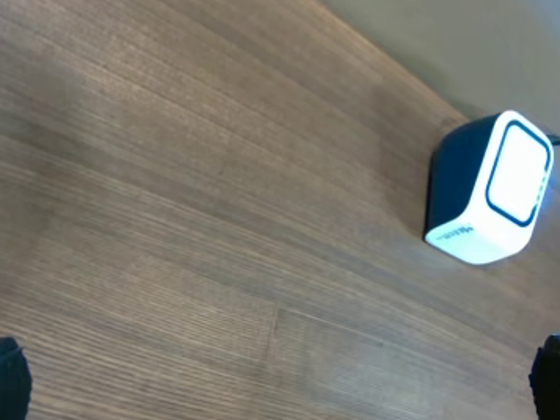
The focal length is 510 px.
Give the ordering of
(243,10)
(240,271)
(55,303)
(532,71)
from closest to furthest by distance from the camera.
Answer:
(55,303)
(240,271)
(243,10)
(532,71)

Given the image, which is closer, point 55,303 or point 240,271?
point 55,303

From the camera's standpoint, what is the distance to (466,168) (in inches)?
17.52

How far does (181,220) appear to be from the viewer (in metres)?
0.336

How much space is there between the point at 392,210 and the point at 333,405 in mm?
175

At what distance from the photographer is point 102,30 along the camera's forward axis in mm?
334

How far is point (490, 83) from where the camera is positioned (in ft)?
1.709

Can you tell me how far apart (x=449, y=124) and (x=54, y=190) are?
1.329 feet

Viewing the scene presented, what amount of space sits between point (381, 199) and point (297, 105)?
0.372 ft

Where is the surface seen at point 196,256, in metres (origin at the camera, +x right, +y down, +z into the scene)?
(-0.054, 0.030, 0.337)

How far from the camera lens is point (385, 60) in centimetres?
50.0

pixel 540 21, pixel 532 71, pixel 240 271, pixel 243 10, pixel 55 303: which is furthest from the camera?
pixel 532 71

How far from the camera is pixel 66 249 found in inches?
11.48

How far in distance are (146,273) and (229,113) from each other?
135 mm

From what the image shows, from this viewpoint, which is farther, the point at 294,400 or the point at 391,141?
the point at 391,141

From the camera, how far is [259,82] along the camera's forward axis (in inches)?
15.78

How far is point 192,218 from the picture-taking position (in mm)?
341

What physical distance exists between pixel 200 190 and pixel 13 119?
0.398 feet

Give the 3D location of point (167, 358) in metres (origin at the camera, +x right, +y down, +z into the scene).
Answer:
(-0.068, 0.089, 0.311)

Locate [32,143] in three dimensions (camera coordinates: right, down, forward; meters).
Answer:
(-0.143, -0.039, 0.293)

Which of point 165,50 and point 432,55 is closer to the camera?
point 165,50

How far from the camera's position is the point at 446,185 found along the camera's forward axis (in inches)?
18.20

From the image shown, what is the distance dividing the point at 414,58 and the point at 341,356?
307 mm
